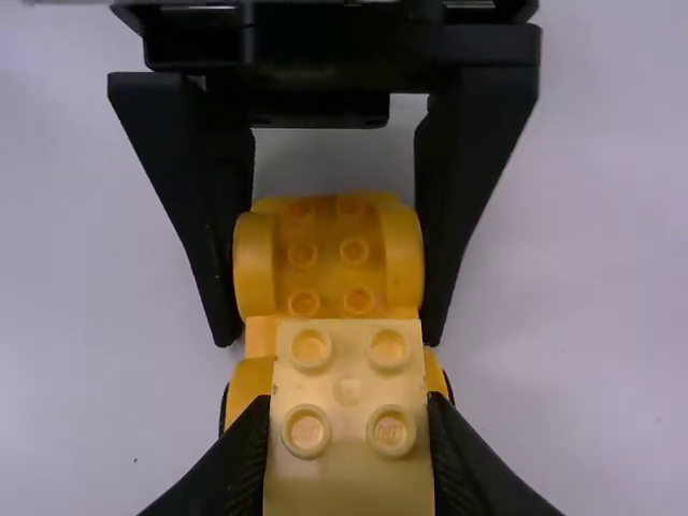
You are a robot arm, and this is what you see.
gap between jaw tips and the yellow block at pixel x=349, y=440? About 1.3 centimeters.
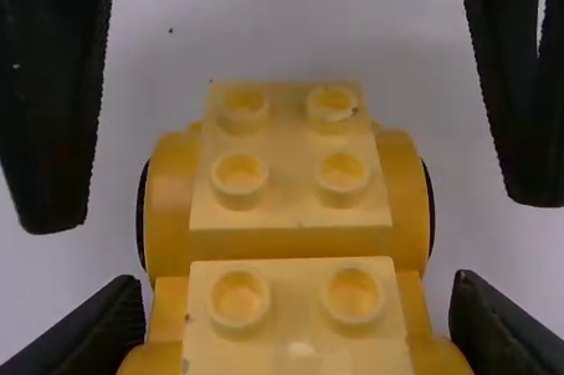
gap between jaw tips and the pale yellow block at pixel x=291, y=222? About 2.4 centimeters.
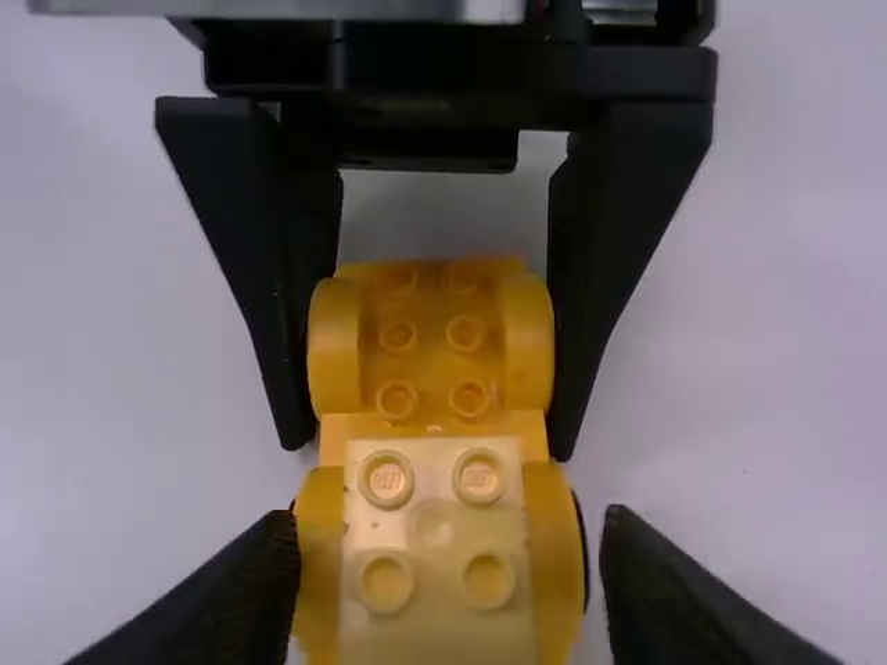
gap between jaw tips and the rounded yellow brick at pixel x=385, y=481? About 1.7 centimeters.
